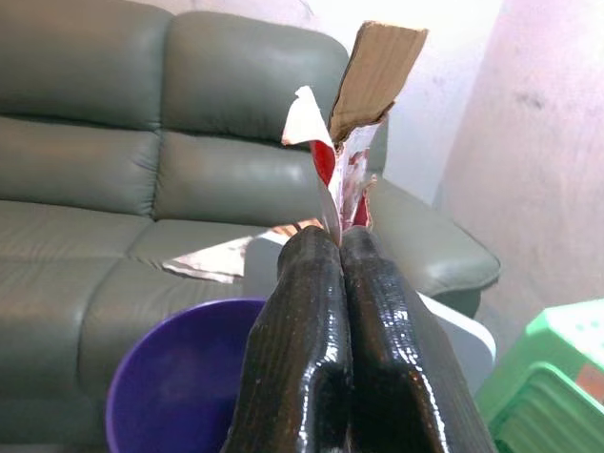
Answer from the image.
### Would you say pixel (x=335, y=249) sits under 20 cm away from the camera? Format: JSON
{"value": true}

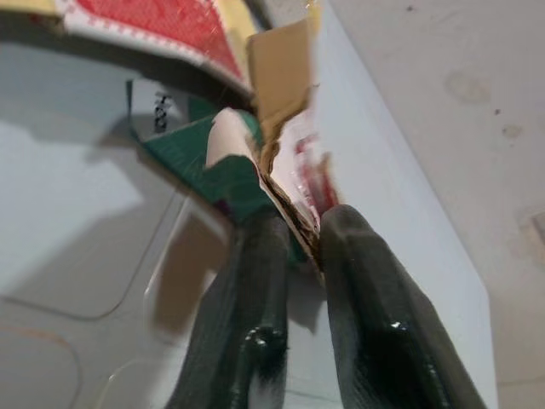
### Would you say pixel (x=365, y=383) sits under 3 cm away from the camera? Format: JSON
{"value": false}

